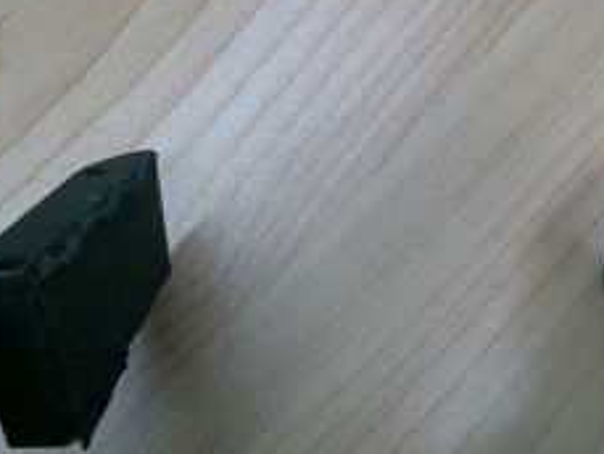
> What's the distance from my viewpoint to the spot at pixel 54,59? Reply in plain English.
Estimated at 12.4 cm.
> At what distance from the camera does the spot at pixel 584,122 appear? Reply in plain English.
It's about 11.1 cm away.
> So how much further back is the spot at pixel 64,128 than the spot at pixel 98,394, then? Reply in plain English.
Around 4.0 cm deeper.
